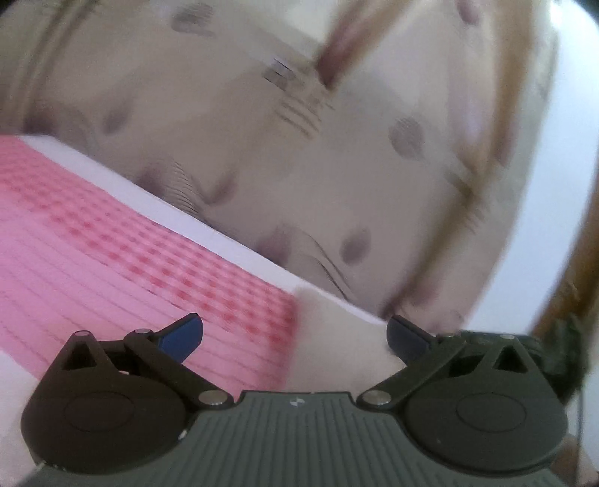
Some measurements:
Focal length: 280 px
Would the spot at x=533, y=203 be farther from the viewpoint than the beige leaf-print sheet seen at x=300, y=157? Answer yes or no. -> yes
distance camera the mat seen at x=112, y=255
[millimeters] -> Along the camera's viewing axis, the mat seen at x=112, y=255 is 227 millimeters out.
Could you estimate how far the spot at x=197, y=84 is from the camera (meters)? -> Relative to the camera, the spot at x=197, y=84 sits at a depth of 0.409 meters.
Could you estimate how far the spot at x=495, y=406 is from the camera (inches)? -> The range from the camera to the spot at x=495, y=406 is 1.8 inches.
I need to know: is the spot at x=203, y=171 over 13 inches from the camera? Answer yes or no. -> yes
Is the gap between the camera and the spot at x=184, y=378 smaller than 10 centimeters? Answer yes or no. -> yes
